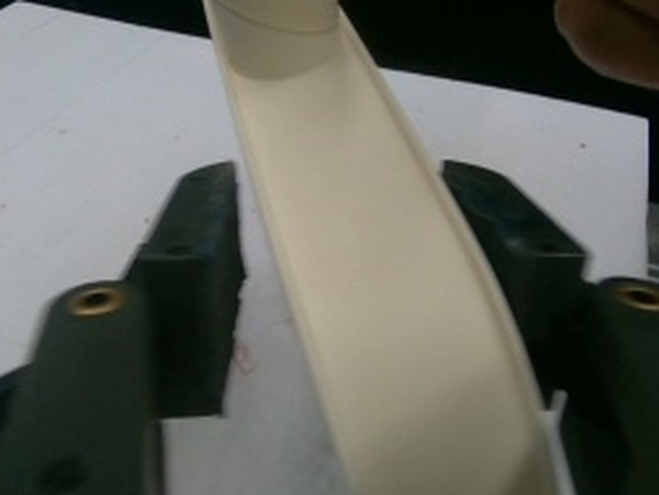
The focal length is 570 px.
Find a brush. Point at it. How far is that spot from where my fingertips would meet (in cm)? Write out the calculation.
Where the fingertips would meet: pixel (333, 221), depth: about 10.8 cm
Brush: pixel (383, 312), depth: about 8.4 cm
Forward = object depth - fingertip depth = 8.4 - 10.8 = -2.4 cm
Right of the fingertips: about 0.6 cm
Down from the fingertips: about 1.4 cm
Straight-line distance = sqrt(forward^2 + right^2 + down^2) = sqrt((-2.4)^2 + 0.6^2 + 1.4^2) = 2.8 cm
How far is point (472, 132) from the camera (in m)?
0.353
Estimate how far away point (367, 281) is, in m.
0.088
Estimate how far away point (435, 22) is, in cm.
106.3
